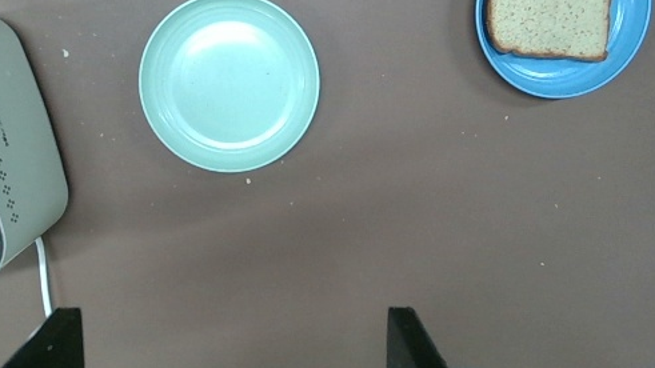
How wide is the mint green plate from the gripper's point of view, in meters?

0.198 metres

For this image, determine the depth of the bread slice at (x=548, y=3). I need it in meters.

0.560 metres

